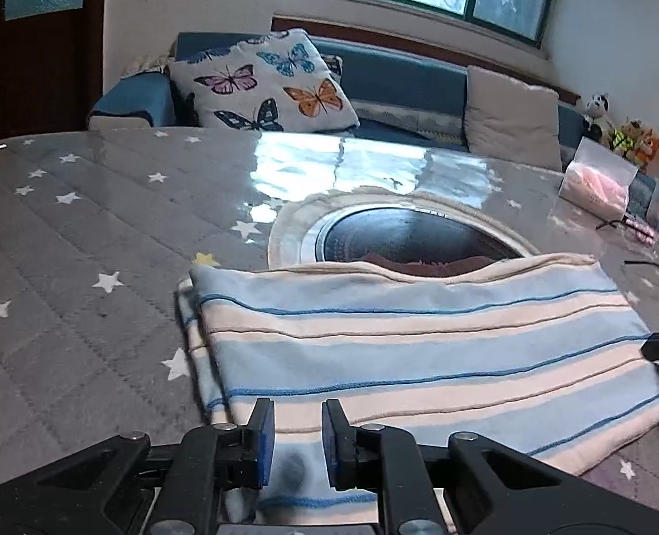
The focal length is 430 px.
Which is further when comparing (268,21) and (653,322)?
(268,21)

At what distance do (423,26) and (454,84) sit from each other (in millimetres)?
740

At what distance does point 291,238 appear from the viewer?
1.223ft

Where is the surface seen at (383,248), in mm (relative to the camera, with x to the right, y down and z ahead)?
(50, -18, 391)

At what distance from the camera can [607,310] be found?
34.6cm

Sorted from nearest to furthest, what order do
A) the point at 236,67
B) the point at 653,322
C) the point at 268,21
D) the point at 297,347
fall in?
the point at 297,347, the point at 653,322, the point at 236,67, the point at 268,21

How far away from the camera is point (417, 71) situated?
1.86m

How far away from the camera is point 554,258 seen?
389mm

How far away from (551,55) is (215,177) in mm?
3161

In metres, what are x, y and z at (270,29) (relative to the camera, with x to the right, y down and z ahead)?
(-0.259, -1.143, 1.795)

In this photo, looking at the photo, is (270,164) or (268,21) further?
(268,21)

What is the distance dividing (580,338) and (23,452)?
40.0 centimetres

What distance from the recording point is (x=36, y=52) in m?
1.59

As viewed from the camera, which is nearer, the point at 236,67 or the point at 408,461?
the point at 408,461

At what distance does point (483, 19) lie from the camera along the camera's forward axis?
8.230 ft

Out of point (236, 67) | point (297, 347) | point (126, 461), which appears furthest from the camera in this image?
point (236, 67)

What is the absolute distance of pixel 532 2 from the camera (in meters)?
2.46

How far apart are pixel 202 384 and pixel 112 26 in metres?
1.99

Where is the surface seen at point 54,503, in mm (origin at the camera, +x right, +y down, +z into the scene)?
(-48, 40, 54)

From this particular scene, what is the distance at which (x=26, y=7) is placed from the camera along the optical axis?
1.54 meters

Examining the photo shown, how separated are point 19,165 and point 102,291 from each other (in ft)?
1.01

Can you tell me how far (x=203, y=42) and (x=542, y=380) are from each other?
1.84 meters

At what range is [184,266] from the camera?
31.3cm
